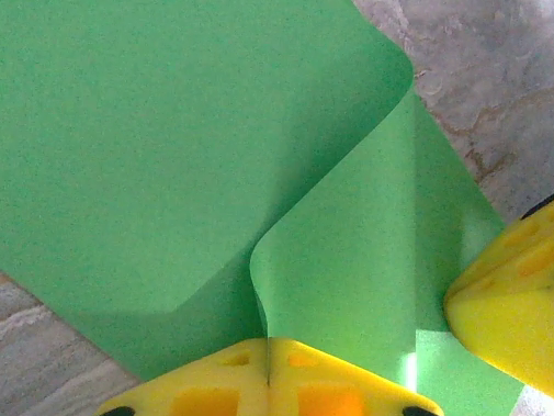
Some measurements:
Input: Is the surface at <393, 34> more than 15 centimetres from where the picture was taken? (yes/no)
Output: No.
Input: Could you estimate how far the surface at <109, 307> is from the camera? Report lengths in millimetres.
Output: Around 81 millimetres.
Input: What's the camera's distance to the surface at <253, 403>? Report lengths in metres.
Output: Estimated at 0.065 metres.
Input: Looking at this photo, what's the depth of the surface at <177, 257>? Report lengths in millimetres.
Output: Close to 86 millimetres.
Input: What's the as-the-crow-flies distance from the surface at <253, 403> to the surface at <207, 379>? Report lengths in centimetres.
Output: I get 1.1 centimetres.
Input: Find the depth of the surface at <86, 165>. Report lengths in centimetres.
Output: I'd say 8.0 centimetres.
